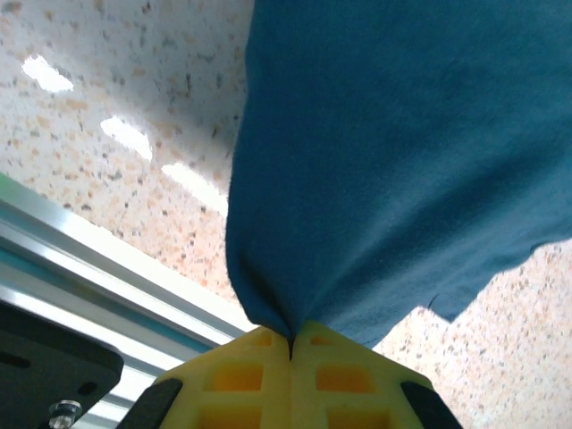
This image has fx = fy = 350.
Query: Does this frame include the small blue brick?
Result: no
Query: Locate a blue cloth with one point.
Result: (392,161)
